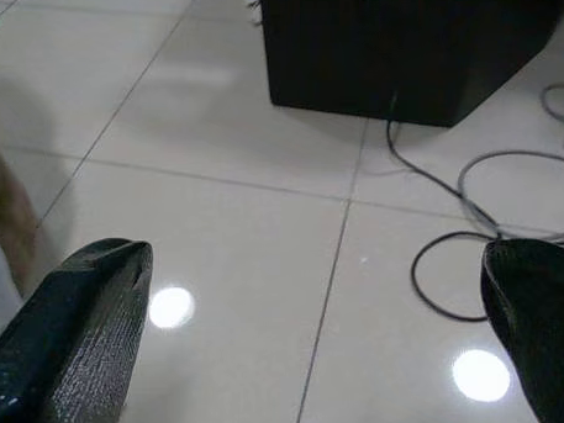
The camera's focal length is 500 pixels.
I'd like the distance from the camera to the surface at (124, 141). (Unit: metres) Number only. 1.055
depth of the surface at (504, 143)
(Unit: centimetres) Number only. 97.2
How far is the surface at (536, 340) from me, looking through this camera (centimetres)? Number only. 8.5
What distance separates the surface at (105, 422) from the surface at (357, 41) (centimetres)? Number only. 91.1
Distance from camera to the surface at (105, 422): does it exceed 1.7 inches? Yep.
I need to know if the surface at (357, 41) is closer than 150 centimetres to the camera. Yep.
